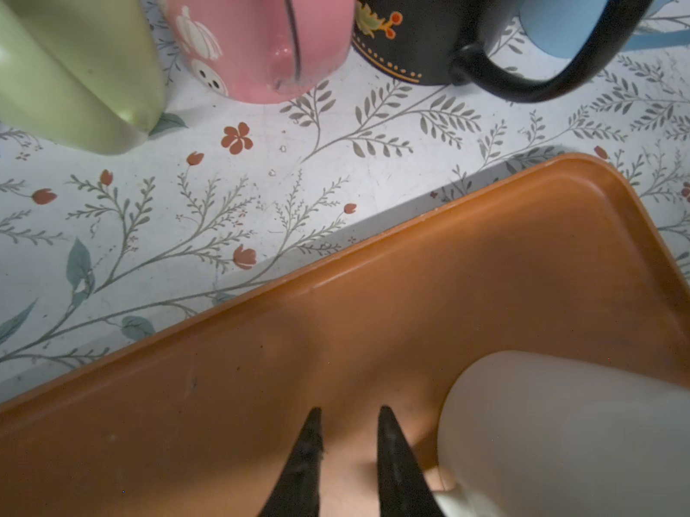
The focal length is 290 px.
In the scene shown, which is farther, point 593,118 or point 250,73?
point 593,118

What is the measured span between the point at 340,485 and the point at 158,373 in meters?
0.09

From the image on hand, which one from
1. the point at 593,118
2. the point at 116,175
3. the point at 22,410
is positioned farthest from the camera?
the point at 593,118

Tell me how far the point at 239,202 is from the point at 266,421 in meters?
0.10

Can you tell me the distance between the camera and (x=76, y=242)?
0.451 ft

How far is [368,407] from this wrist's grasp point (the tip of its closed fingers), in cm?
4.2

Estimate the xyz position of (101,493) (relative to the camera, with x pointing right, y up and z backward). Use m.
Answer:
(-0.097, -0.088, -0.117)

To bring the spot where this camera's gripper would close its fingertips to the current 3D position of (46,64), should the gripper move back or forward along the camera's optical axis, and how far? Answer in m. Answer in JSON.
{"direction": "back", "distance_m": 0.030}

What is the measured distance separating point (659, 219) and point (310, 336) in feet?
0.72

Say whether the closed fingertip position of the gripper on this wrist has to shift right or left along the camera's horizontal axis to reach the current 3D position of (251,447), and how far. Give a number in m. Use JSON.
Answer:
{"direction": "left", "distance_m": 0.041}

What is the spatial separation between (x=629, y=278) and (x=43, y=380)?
29.2cm

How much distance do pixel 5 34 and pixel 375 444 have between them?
0.532 ft

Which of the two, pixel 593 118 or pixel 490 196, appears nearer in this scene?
pixel 490 196

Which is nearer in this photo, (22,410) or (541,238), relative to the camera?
(22,410)

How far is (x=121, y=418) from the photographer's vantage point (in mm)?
123

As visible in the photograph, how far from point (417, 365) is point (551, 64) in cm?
19.9

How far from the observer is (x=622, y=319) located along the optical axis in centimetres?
15.5

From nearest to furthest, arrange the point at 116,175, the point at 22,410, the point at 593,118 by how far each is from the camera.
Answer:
the point at 22,410 < the point at 116,175 < the point at 593,118

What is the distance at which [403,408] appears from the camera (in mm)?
135

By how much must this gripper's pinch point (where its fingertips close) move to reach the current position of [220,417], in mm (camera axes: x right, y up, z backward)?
(-55, -13, -33)

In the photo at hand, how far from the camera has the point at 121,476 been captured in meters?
0.12

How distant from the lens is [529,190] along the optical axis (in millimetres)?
163

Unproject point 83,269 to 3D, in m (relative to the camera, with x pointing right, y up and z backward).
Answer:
(-0.121, -0.005, -0.136)

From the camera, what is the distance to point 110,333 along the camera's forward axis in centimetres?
13.2

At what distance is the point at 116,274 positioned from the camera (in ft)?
0.45

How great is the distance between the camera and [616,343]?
0.15 m

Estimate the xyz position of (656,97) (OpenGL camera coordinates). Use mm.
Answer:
(209, 101, -191)
